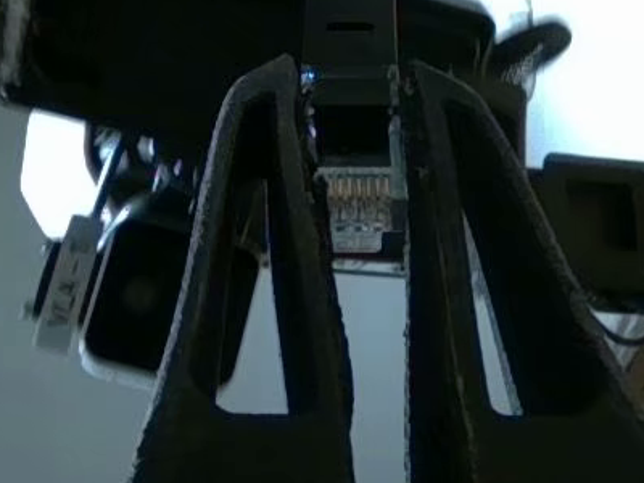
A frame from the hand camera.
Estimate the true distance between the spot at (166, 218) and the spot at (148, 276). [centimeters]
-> 1.6 cm
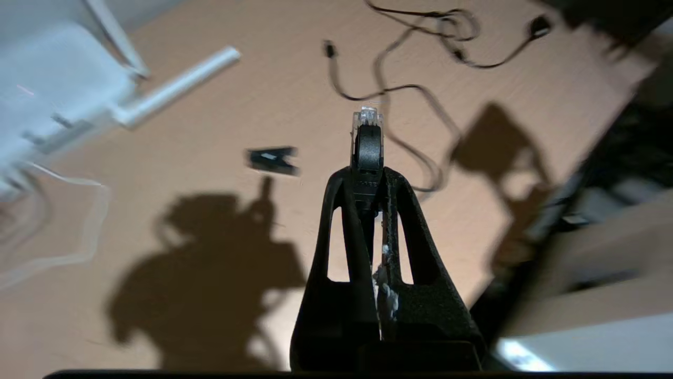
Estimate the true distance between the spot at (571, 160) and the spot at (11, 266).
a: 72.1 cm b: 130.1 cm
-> a
